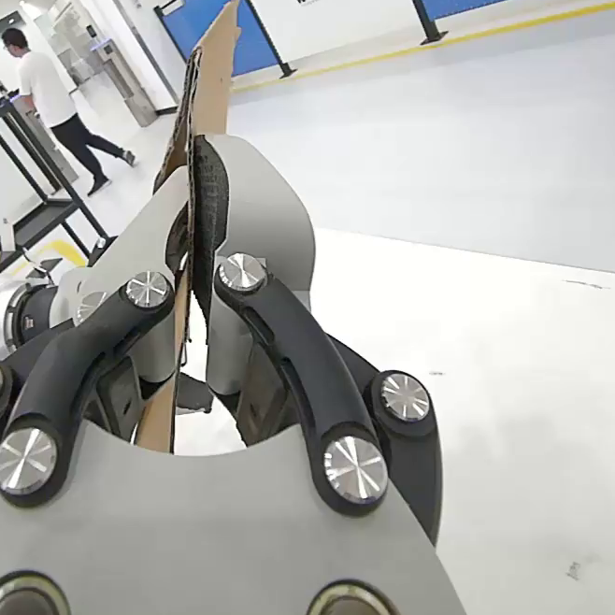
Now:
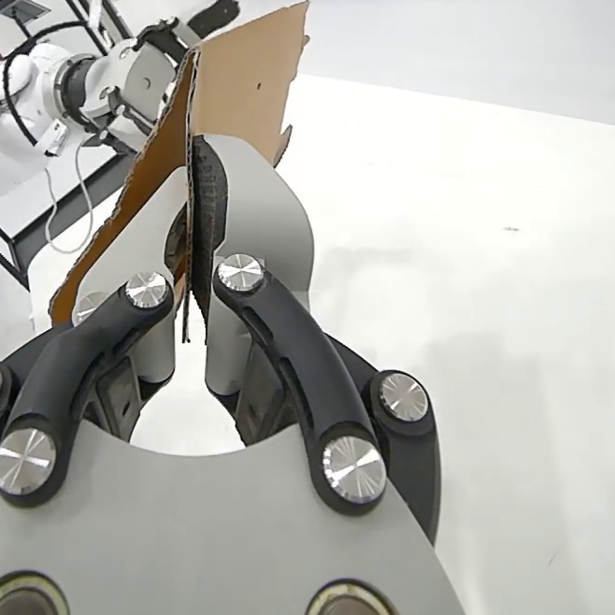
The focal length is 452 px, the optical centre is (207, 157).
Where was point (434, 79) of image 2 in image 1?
[358, 196]
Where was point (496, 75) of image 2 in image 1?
[412, 188]
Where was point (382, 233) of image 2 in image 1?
hidden
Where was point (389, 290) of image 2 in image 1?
hidden
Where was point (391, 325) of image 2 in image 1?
hidden
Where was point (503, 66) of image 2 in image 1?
[416, 179]
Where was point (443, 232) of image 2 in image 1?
hidden
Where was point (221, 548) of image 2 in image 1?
on the gripper
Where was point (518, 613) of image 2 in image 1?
out of view
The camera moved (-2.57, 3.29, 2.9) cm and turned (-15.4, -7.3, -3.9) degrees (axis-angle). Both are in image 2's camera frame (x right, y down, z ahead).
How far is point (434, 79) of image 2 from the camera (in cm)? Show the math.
Same point in image 1: (358, 196)
Lens distortion: too large to triangulate
Depth by eye ≈ 177.1 cm
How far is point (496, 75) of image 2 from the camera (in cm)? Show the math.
Same point in image 1: (412, 188)
Lens distortion: too large to triangulate
Depth by eye ≈ 159.3 cm
